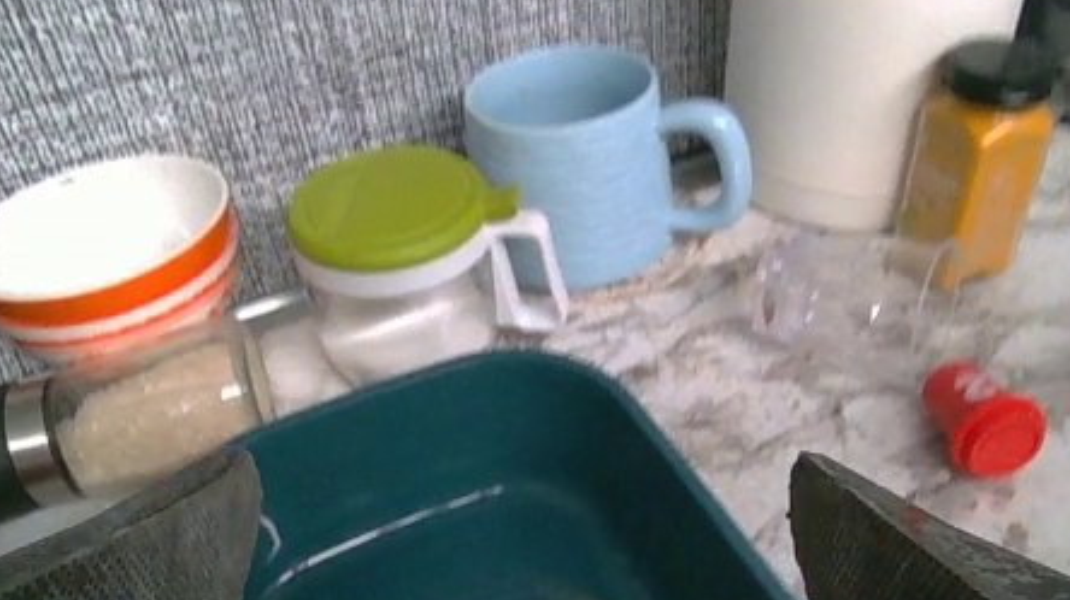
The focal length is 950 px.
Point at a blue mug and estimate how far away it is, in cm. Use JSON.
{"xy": [603, 179], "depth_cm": 41.7}
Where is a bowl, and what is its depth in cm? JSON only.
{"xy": [104, 256], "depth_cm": 44.4}
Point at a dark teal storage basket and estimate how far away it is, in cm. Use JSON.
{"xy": [459, 509], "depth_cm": 35.9}
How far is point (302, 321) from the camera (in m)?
0.46
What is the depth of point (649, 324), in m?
0.44
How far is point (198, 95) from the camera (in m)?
0.46
